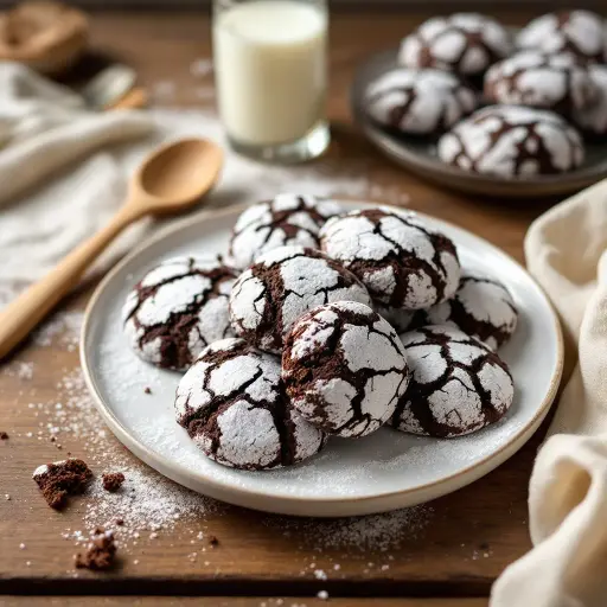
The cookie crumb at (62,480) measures 0.022 m across.
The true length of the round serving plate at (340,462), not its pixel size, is 0.186 m.
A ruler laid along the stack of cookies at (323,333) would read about 0.160 m.
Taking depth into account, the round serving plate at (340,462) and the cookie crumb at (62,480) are 0.113 m apart.
